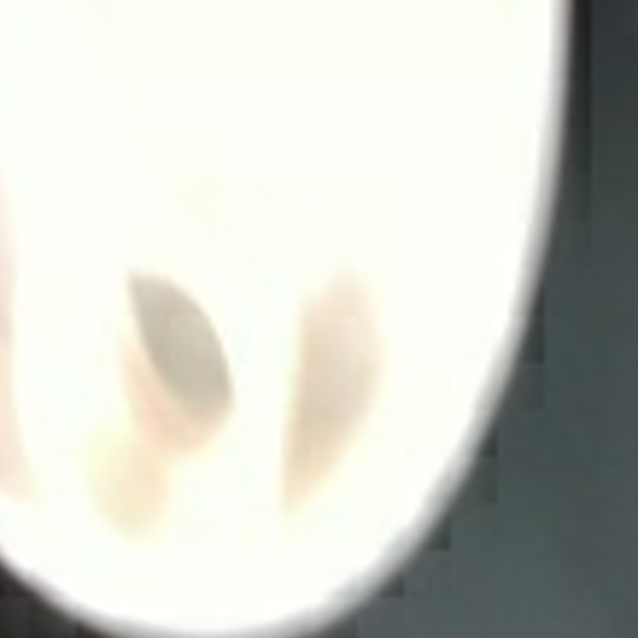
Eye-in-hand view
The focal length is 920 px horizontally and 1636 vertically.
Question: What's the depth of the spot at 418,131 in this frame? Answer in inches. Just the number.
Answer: 5.4

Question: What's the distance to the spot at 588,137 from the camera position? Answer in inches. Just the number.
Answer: 5.4

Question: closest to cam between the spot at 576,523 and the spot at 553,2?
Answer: spot at 553,2

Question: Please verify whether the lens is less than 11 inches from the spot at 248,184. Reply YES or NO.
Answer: YES

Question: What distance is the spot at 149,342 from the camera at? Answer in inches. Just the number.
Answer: 6.1

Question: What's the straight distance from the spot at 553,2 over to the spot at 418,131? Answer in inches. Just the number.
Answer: 0.9

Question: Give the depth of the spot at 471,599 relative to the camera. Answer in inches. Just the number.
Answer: 6.2

